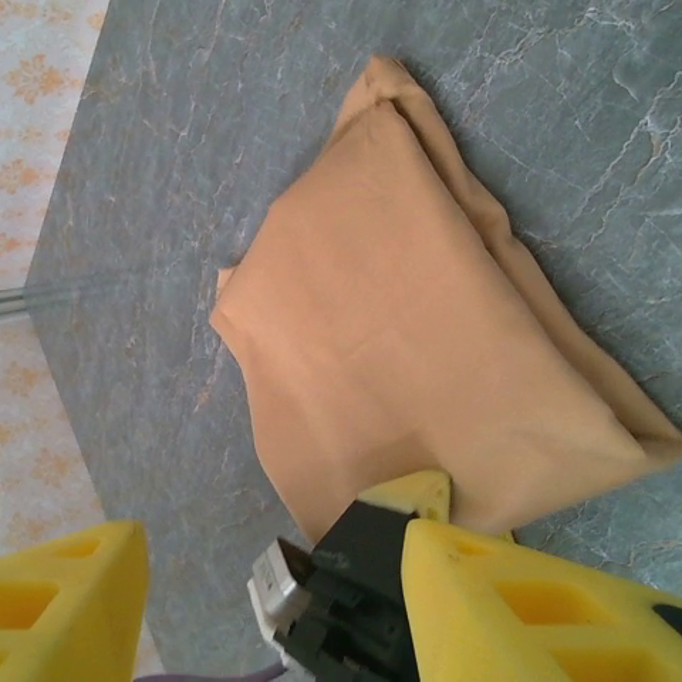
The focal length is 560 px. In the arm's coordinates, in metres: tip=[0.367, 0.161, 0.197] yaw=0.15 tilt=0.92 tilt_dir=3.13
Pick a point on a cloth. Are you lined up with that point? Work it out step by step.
Cloth: at (401, 337)
Where the gripper would land, going straight down: (670, 336)
Gap right in the picture ≈ -0.090 m
Gap up in the picture ≈ -0.017 m
Picture right, in the arm's axes = (cos(yaw), sin(yaw)) = (cos(0.15), sin(0.15)) = (0.989, 0.149)
Picture up, in the arm's axes = (-sin(yaw), cos(yaw)) = (-0.149, 0.989)
Move = gap right * picture right + gap up * picture up = -0.090 * (0.989, 0.149) + (-0.017) * (-0.149, 0.989) = (-0.086, -0.030) m
Goal = tip + move = (0.367, 0.161) + (-0.086, -0.030) = (0.281, 0.131) m
Distance to move = sqrt((-0.086)^2 + (-0.030)^2) = 0.091 m
Lined up (within 0.02 m)? 0.091 >= 0.02, so no
